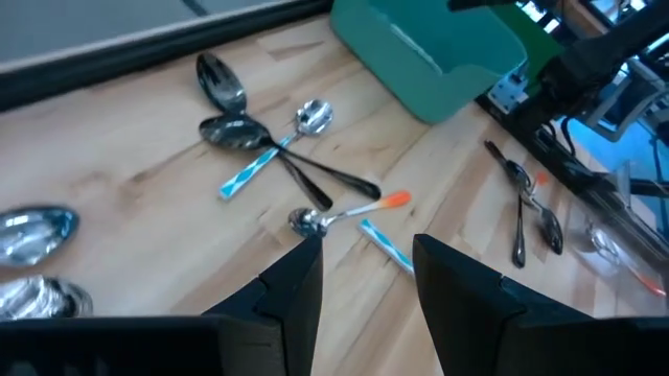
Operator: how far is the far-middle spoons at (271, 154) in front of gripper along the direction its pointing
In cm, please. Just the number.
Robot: 23.7
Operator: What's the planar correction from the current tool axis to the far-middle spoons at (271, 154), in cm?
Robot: left 7.8 and down 2.6
